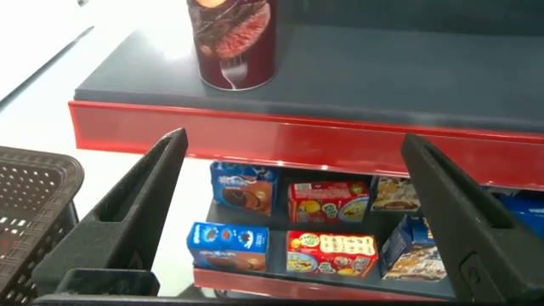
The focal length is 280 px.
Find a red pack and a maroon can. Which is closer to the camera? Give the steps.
Red pack: pixel (324, 253), depth ≈ 48.2 cm
Maroon can: pixel (233, 22), depth ≈ 19.1 cm
Compare the depths: 19.1 < 48.2
Closer: maroon can
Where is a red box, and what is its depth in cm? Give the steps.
Pixel: (325, 202)
Edges: (289, 202), (367, 202)
Size in pixels = 367 − 289 = 78 px
Physical size ≈ 15.7 cm
Depth = focal length × physical size / size in pixels = 280 × 15.7 / 78 = 56.4 cm
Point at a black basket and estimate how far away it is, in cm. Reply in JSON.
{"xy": [40, 175], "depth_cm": 26.4}
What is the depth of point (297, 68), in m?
0.25
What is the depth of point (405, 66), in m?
0.25
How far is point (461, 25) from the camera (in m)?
0.30
